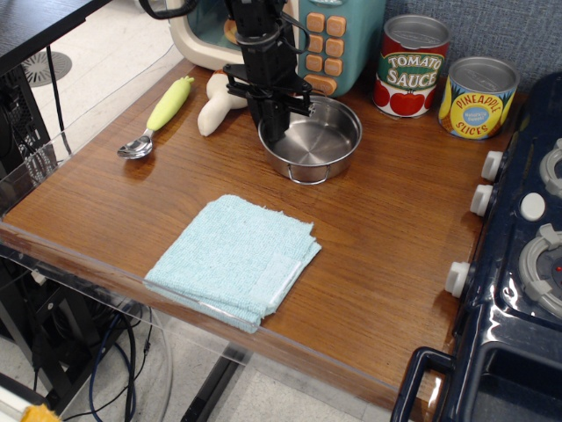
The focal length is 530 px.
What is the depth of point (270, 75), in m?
0.481
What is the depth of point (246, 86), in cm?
52.5
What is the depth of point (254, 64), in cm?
48.1
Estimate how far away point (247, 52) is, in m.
0.476
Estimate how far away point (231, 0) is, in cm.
44.3
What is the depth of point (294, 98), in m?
0.497
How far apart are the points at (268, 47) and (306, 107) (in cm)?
6.3
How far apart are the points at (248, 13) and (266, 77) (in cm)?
5.9
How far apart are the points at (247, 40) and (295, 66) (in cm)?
6.4
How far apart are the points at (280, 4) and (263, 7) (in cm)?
2.3
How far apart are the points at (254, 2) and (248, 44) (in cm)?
3.5
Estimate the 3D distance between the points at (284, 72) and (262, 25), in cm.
5.7
